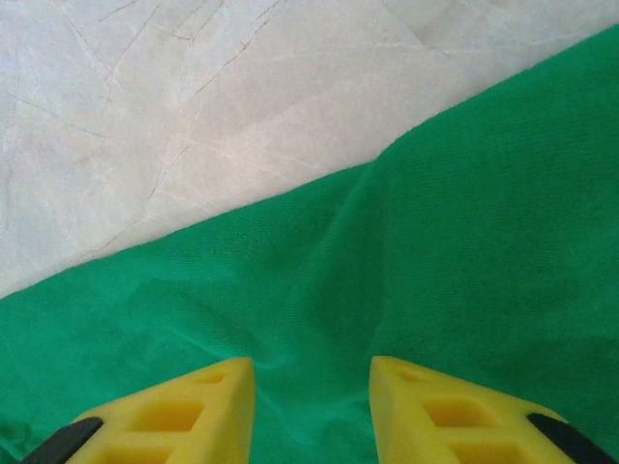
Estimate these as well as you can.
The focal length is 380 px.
The photo places the green t-shirt located at [435, 251] at a depth of 8.6 cm.
In the comparison between the surface at [340, 238] and the surface at [199, 404], the closer to the camera is the surface at [199, 404].
Of the two, the surface at [201, 353] and the surface at [315, 306], the one nearest the camera is the surface at [315, 306].
The distance from the camera to the surface at [611, 226] comes out to 7.1 cm.
Between the surface at [552, 229] and the surface at [323, 301], the greater distance from the camera belongs to the surface at [323, 301].
